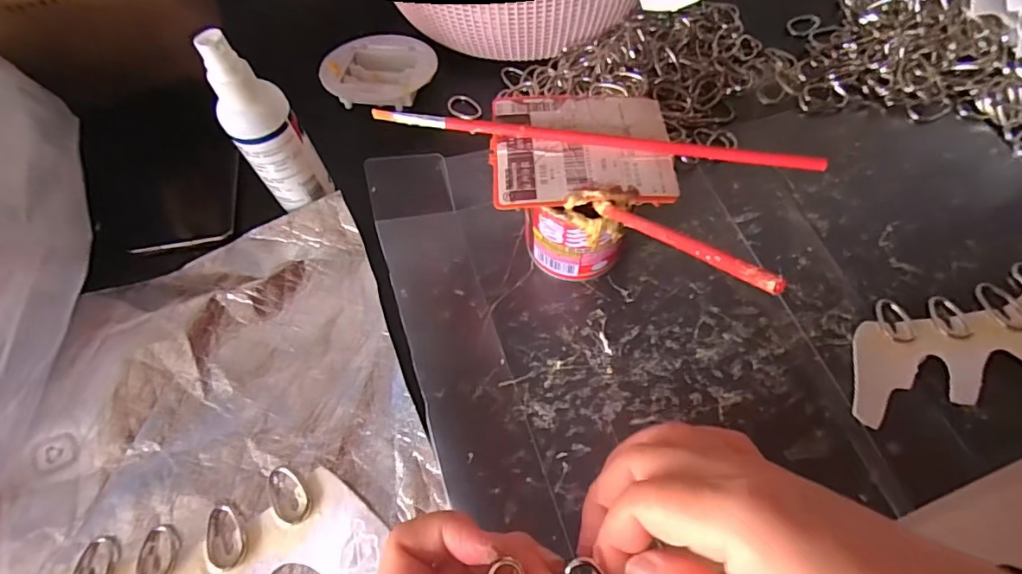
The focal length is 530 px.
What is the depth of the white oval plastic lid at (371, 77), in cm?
41.7
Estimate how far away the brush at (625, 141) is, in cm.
30.2
